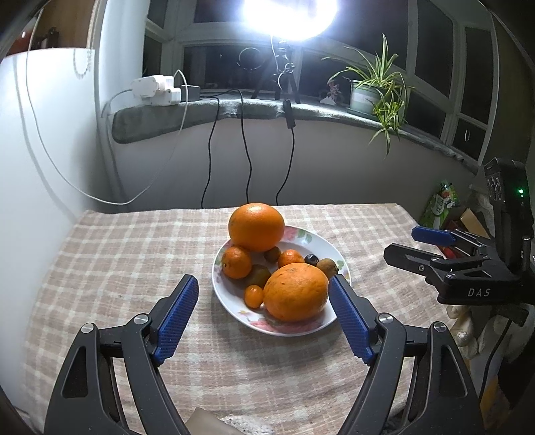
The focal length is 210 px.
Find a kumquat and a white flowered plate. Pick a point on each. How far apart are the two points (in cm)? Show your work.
Kumquat: at (253, 295), depth: about 22.3 cm
White flowered plate: at (301, 330), depth: about 19.0 cm
Difference in the image plane: about 5.8 cm
Depth difference = 22.3 - 19.0 = 3.3 cm
Distance = sqrt(difference in the image plane^2 + depth difference^2) = sqrt(5.8^2 + 3.3^2) = 6.7 cm
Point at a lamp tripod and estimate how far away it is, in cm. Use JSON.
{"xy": [281, 82], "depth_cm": 42.0}
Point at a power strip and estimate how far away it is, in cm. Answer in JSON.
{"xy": [157, 90], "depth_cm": 33.2}
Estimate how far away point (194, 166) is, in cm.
47.8
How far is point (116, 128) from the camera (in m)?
0.37
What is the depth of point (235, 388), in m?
0.15
